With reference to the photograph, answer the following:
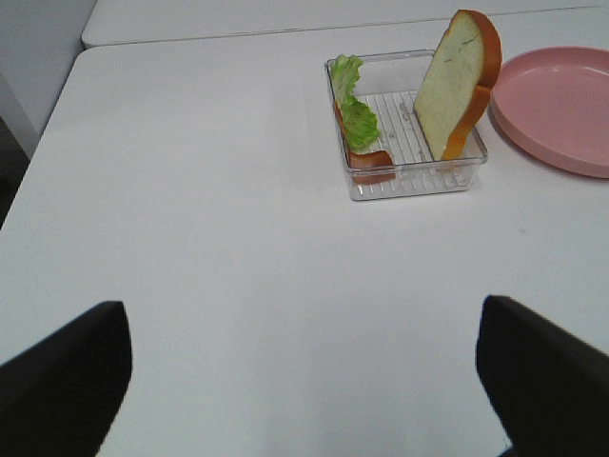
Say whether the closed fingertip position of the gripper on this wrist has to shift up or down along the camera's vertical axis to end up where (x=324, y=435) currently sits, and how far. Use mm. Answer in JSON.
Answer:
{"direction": "down", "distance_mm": 128}

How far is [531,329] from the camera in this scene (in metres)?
0.098

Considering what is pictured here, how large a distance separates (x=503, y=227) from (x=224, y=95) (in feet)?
1.195

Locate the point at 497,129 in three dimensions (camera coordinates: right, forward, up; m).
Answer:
(0.221, 0.537, 0.090)

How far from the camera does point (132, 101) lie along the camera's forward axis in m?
0.596

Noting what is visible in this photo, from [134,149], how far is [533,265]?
0.428 metres

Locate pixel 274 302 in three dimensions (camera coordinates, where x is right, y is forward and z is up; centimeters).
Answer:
(-2.4, 40.2, -8.1)

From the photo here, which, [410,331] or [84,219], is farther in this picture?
[84,219]

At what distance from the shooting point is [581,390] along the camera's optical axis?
0.267ft

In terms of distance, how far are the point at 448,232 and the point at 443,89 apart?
151mm

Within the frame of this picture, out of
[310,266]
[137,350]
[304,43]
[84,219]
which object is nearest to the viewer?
[137,350]

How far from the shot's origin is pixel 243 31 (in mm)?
696

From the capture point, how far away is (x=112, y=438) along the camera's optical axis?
0.336 m

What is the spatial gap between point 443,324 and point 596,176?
23.5 cm

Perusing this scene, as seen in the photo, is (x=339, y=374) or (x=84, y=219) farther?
(x=84, y=219)

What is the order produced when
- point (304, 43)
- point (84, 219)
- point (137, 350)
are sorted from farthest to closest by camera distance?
point (304, 43), point (84, 219), point (137, 350)

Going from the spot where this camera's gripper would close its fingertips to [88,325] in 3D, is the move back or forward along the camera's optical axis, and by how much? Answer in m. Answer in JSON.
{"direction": "back", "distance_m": 0.020}

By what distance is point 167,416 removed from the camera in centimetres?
34.4

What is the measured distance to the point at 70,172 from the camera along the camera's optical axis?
517 millimetres

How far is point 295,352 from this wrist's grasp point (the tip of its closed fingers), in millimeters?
265

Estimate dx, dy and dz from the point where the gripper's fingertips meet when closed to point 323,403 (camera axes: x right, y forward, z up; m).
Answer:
(0.015, 0.226, -0.111)

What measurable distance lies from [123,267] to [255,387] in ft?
0.558

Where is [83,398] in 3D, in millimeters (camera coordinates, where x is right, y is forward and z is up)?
(-45, 96, -39)

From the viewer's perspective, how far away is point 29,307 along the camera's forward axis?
0.409 metres

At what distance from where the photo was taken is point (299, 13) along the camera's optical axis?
72.5 centimetres

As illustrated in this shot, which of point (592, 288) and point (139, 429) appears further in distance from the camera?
point (592, 288)

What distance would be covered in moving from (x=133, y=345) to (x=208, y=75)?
37.7 centimetres
